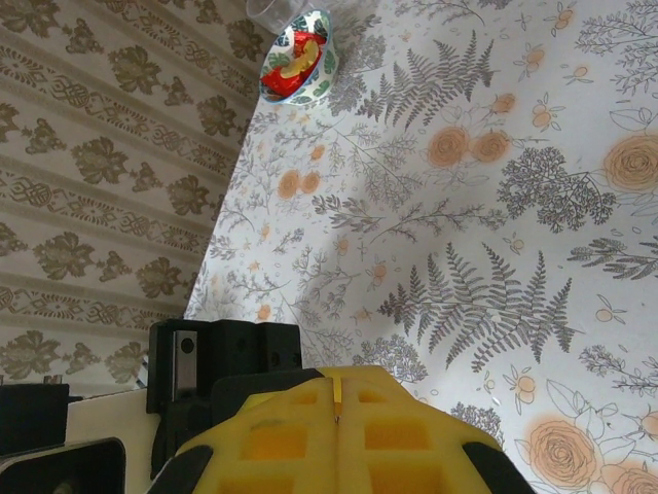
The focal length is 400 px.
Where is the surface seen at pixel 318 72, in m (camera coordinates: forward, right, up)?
(0.452, -0.016, 0.196)

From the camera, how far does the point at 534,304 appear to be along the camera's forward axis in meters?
0.282

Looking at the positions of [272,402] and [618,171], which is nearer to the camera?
[272,402]

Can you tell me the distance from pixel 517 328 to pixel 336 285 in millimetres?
181

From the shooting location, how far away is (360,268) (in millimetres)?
397

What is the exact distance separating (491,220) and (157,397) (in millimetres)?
268

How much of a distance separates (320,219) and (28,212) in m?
0.386

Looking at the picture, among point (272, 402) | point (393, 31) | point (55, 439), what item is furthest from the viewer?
point (393, 31)

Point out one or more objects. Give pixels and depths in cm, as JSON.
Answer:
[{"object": "bowl", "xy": [298, 58], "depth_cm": 48.4}]

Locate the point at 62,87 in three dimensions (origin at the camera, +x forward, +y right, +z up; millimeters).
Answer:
(519, -353, 207)

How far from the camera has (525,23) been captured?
1.136 ft

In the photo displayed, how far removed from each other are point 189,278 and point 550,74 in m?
0.585

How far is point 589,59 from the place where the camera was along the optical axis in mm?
302

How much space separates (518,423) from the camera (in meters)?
0.268

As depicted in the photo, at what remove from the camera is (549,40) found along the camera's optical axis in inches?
12.88

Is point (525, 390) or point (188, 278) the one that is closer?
point (525, 390)

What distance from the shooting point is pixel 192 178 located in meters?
0.657

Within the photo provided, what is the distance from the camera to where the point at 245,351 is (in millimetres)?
172
